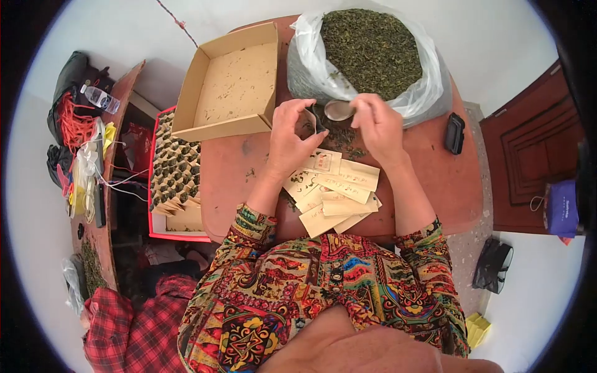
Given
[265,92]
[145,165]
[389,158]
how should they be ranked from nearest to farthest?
[389,158] < [265,92] < [145,165]

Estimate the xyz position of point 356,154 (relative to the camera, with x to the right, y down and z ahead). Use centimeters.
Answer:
(12.5, -6.7, 39.5)

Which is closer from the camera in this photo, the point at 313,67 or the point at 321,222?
the point at 313,67

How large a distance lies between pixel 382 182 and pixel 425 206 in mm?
110

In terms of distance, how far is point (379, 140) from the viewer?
0.867 feet

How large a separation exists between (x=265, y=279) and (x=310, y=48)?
1.303ft

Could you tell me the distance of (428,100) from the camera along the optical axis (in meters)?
0.29

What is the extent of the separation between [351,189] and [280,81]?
1.107 ft

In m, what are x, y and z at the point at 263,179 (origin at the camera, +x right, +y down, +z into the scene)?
(-0.064, -0.011, 0.349)

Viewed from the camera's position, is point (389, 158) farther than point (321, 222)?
No

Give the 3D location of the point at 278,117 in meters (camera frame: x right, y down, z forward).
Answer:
(-0.034, -0.118, 0.316)

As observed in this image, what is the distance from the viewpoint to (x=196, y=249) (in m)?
1.12

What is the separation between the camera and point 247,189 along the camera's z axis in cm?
44.3

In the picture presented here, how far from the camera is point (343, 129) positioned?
0.40 meters

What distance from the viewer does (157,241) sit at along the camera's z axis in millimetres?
928

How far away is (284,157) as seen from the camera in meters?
0.32

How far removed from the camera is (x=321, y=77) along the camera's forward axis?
29.5cm

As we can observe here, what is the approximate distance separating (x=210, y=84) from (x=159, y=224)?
64.9cm

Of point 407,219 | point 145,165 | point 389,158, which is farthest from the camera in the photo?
point 145,165

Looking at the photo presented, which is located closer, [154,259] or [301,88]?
[301,88]

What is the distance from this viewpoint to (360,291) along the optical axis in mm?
213

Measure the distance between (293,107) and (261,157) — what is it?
17.3 cm

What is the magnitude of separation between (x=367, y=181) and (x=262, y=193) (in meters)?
0.20
